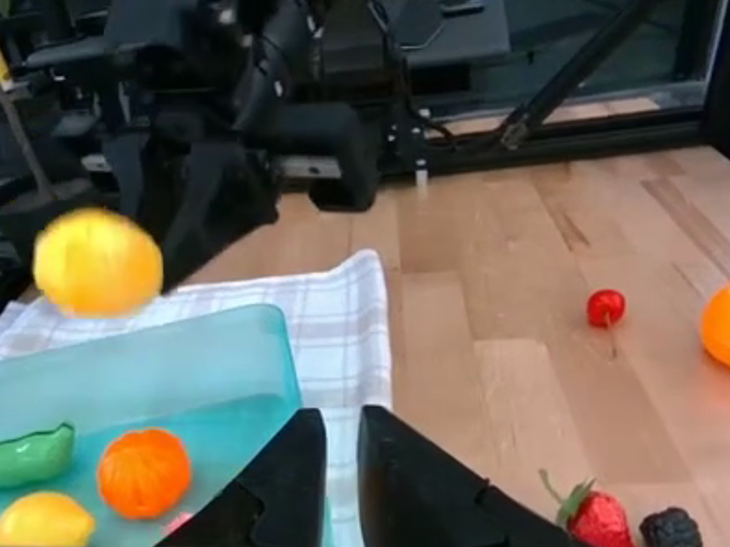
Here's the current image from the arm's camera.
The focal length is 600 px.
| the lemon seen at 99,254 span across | 0.05 m |
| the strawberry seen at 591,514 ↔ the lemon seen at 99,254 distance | 0.24 m |
